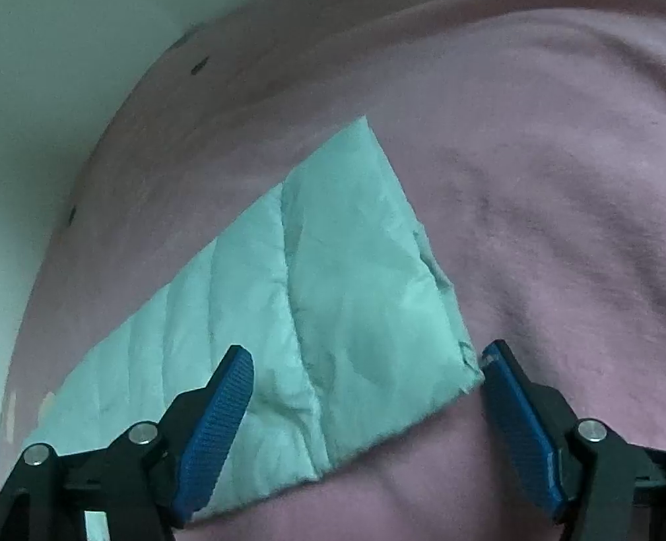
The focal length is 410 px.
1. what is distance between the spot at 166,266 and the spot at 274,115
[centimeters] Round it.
15 cm
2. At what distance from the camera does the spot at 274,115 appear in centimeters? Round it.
30 cm
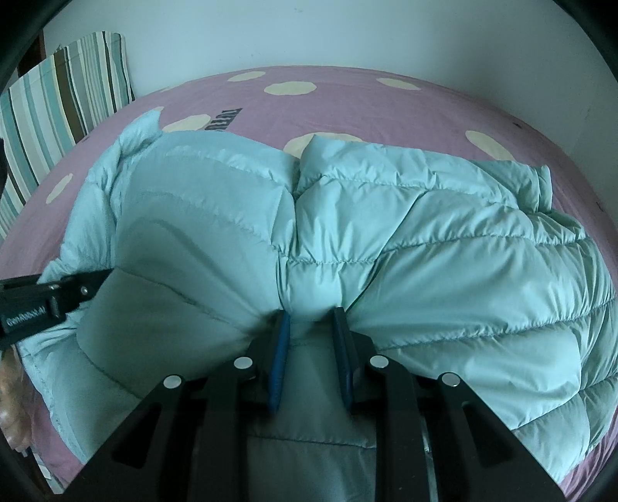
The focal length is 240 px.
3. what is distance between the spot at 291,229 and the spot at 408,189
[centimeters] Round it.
8 cm
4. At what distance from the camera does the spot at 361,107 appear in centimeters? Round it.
28 cm
